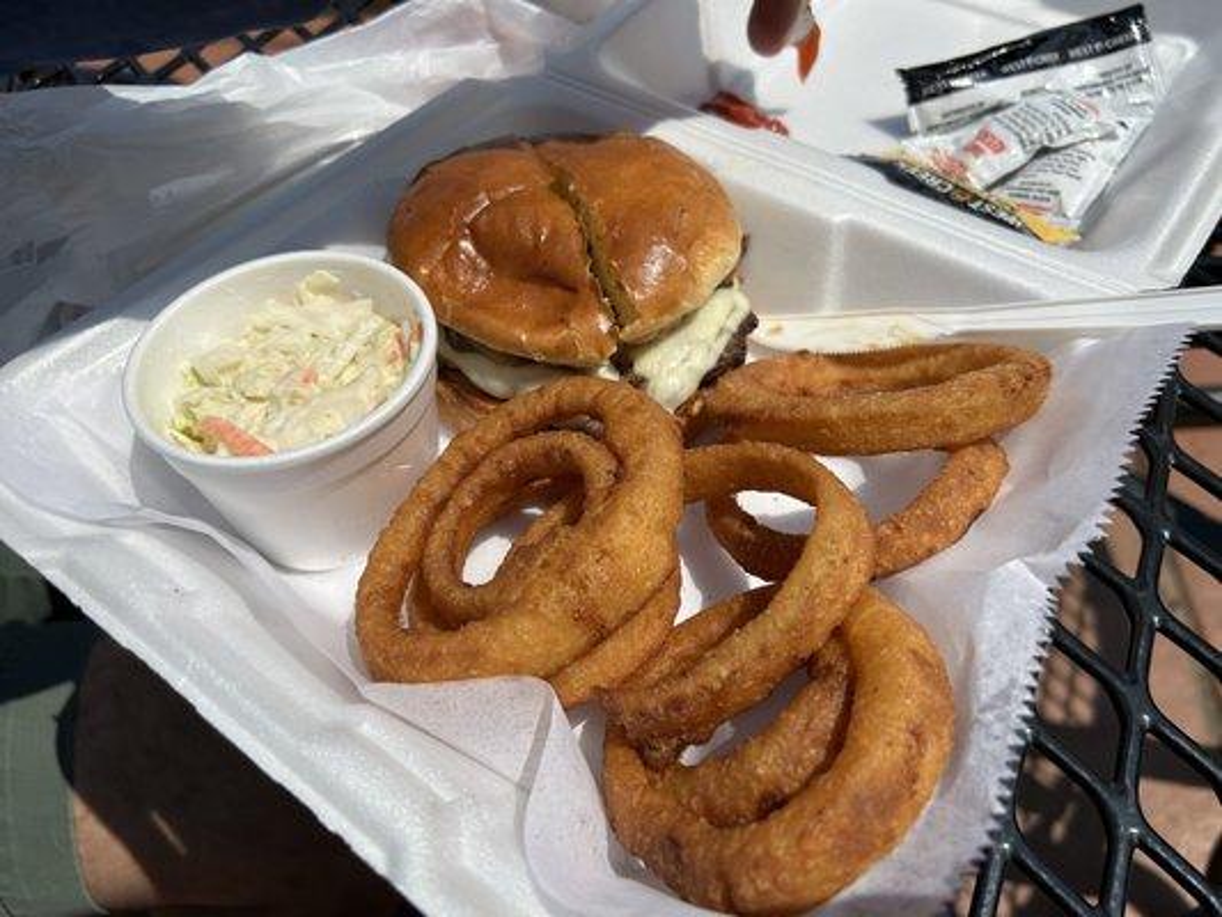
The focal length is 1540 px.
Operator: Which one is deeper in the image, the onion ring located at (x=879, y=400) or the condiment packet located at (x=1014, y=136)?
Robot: I'd go with the condiment packet.
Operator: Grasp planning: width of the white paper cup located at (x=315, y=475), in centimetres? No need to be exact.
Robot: I'd put it at 8 cm.
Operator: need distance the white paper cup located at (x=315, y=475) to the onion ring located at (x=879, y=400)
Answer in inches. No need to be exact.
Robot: Best guess: 6 in.
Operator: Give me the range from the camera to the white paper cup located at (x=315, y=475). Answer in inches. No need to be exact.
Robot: Around 16 in.
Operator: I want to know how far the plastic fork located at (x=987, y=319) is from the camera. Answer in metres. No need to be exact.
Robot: Close to 0.45 m.
